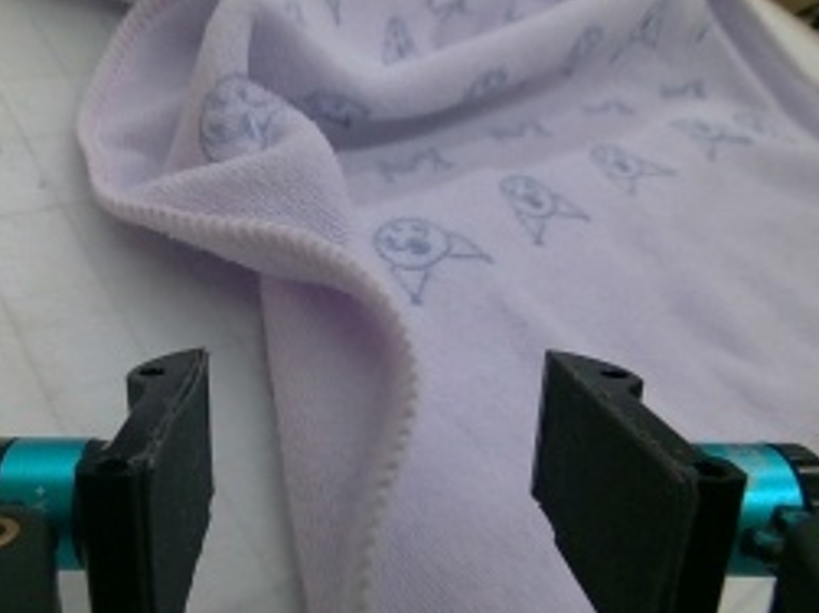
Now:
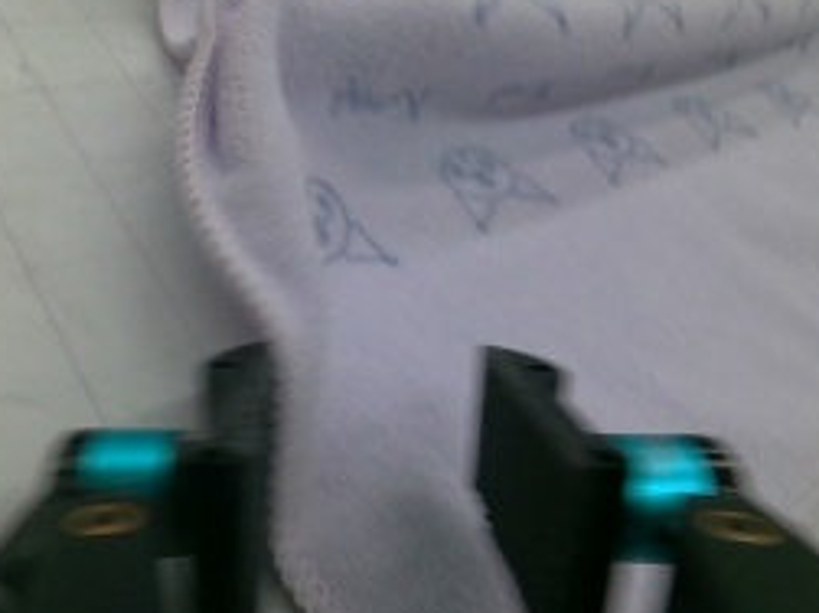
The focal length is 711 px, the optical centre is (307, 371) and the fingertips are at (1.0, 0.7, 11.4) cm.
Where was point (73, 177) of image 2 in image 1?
[90, 298]
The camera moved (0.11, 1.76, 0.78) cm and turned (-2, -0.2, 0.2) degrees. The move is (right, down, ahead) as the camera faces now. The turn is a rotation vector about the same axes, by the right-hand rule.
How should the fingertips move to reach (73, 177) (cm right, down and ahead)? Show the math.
In image 1: (90, 298)
Lens distortion: small
With the camera's turn undone = (90, 298) rotated by (2, 0.2, -0.2) degrees = (92, 274)
Shift in y = 274 − 177 = 97 px
Pixels from centre = 274 − 371 = -97 px
Depth = (focal length × move down − pixels from centre × move ahead) / shift = (711 × 1.76 − (-97) × 0.78) / 97 = (1251.36 − (-75.66)) / 97 = 1327.02 / 97 = 13.7 cm
Right of the camera = (x − centre x) × depth / focal length = (73 − 307) × 13.7 / 711 = -4.5 cm
Down from the camera = (y − centre y) × depth / focal length = (177 − 371) × 13.7 / 711 = -3.7 cm
From the fingertips = (right, down, depth) − fingertips = (-4.5, -3.7, 13.7) − (1.0, 0.7, 11.4) = (-5.5, -4.4, 2.3) cm
If I closed now, would that point be between the fingertips? no
